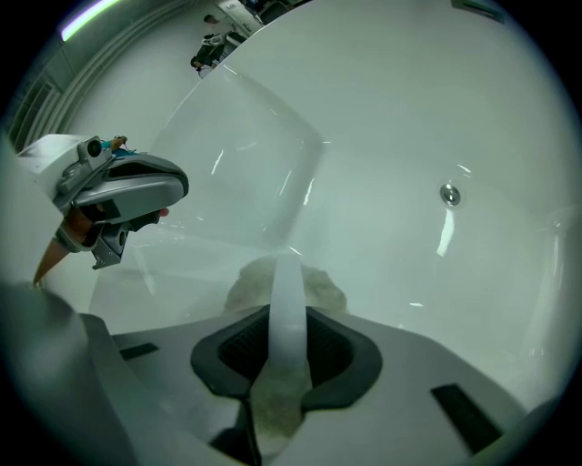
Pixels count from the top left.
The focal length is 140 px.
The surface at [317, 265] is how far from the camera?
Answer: 38.8cm
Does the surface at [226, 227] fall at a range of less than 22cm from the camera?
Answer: no
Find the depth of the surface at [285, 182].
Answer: 47.3cm
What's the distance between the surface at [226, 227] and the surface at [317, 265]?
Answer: 31.5cm
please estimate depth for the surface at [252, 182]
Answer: 43.6cm
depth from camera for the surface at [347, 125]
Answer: 34.9cm
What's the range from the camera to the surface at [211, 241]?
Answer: 41.7cm
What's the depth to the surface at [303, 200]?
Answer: 46.0cm
